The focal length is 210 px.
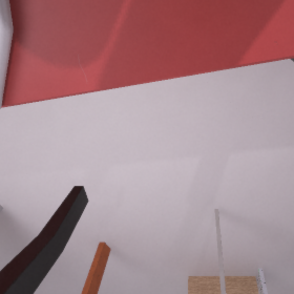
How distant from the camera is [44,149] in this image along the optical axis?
5.316 ft

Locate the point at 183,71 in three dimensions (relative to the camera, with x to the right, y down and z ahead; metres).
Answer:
(0.018, -0.037, 0.096)

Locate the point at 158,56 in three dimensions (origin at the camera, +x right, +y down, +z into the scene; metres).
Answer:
(0.006, -0.043, 0.094)

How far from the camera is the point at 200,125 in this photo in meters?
1.21

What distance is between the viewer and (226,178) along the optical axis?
1490 mm

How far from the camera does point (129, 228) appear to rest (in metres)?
2.25

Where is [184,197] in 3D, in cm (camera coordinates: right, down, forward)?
(33.0, 42.0, 173.8)

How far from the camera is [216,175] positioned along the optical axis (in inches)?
58.47

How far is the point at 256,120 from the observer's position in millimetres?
1104

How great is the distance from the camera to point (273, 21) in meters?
0.07

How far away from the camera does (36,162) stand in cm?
173.9

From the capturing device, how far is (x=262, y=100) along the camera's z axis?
101.5 cm
